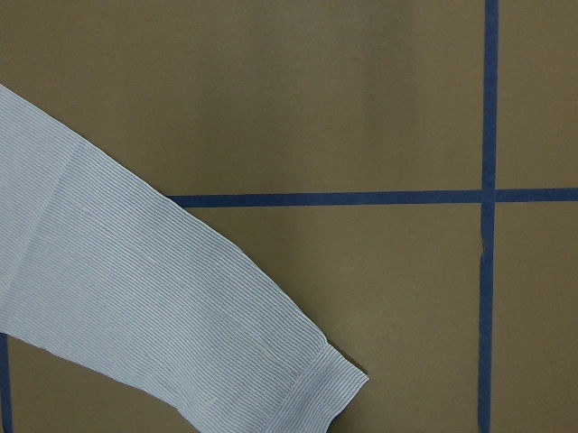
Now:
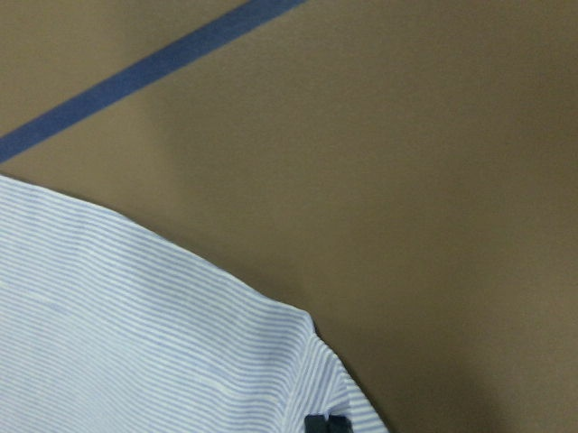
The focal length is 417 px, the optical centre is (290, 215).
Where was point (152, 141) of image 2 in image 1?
[264, 230]
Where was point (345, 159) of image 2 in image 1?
[353, 278]
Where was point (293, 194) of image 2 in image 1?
[322, 284]
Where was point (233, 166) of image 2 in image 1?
[299, 259]
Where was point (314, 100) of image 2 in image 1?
[350, 246]
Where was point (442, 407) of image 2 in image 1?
[351, 412]
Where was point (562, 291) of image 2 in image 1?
[425, 377]
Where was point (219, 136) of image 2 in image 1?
[298, 243]
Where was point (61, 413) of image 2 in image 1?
[151, 347]
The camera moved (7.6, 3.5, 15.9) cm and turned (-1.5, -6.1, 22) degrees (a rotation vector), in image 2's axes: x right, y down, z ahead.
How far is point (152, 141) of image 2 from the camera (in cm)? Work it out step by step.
Match in image 1: (264, 230)
Lens distortion: small
With the camera's turn undone = (264, 230) rotated by (1.5, 6.1, -22) degrees = (313, 220)
Disparity in x = 313 - 152 = 161 px
Pixels from centre = 313 - 290 = 23 px
Depth = (focal length * move right - pixels from centre * move ahead) / disparity = (417 * 7.6 - 23 * 15.9) / 161 = (3169.2 - 365.7) / 161 = 2803.5 / 161 = 17.4 cm
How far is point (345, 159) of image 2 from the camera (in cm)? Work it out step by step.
Match in image 1: (353, 278)
Lens distortion: small
With the camera's turn undone = (353, 278) rotated by (1.5, 6.1, -22) degrees = (416, 231)
Disparity in y = 231 - 159 = 72 px
Pixels from centre = 231 - 215 = 16 px
Depth = (focal length * move down - pixels from centre * move ahead) / disparity = (417 * 3.5 - 16 * 15.9) / 72 = (1459.5 - 254.4) / 72 = 1205.1 / 72 = 16.7 cm
